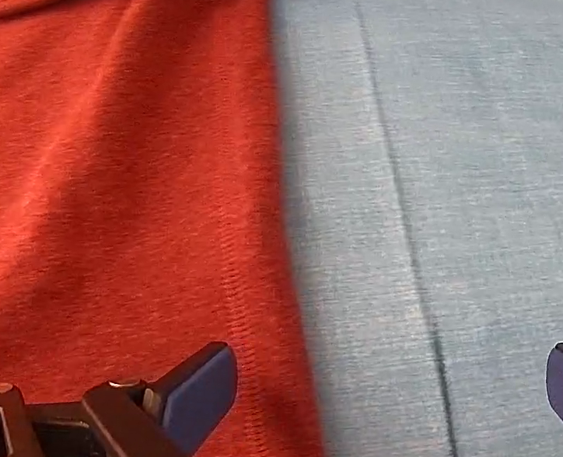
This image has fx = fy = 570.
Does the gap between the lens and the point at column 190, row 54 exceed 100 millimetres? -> yep
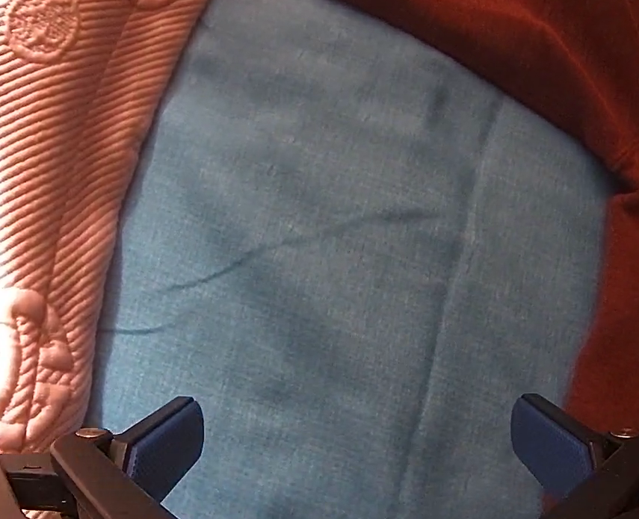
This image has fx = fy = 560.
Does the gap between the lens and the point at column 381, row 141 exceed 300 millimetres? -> nope
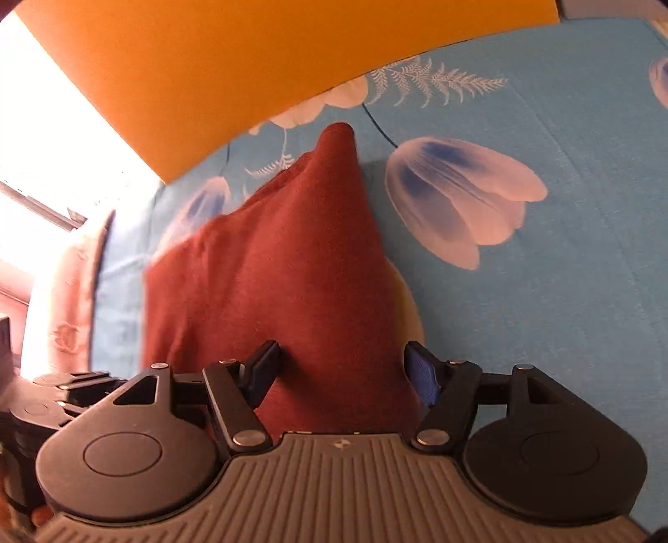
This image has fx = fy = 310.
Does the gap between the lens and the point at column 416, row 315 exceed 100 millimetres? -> yep
